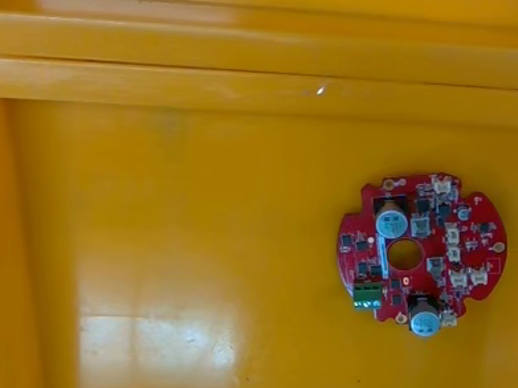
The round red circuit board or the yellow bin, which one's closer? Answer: the yellow bin
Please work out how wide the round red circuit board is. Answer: 0.089 m
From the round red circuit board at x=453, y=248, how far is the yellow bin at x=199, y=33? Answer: 0.170 m
